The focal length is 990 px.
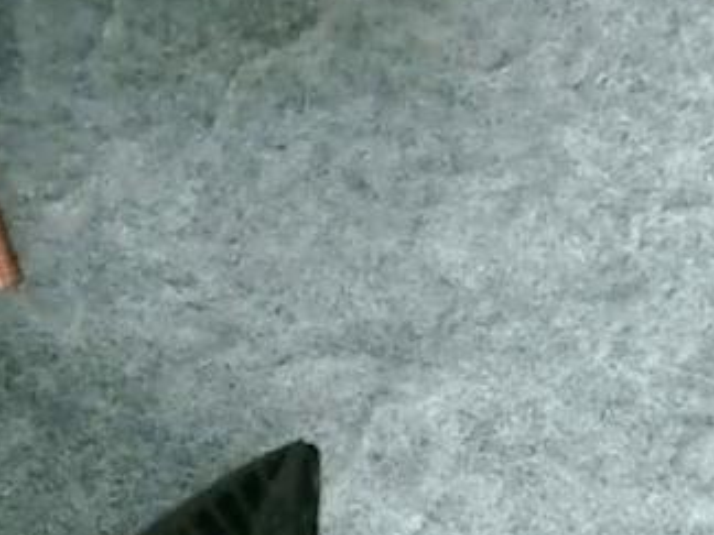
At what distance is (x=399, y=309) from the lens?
237 mm

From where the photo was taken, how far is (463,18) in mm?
238

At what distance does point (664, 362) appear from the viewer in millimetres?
240

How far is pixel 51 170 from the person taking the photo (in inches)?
9.18

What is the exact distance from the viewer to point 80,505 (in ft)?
0.765

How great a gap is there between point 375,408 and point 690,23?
0.121 m

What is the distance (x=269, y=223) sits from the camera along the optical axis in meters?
0.236

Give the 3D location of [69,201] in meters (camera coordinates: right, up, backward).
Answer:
(-0.066, 0.015, -0.233)

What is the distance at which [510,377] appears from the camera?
238mm

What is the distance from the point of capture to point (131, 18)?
0.234 metres

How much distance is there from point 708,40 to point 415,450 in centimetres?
12.2

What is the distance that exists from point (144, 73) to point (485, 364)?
0.106 m

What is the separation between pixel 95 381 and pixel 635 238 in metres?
0.133

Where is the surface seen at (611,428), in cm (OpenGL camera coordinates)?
(6.2, -3.9, -24.0)

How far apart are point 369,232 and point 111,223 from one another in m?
0.060

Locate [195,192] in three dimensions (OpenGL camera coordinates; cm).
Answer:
(-3.8, 1.8, -23.5)

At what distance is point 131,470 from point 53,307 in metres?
0.042

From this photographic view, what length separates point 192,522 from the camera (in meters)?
0.108
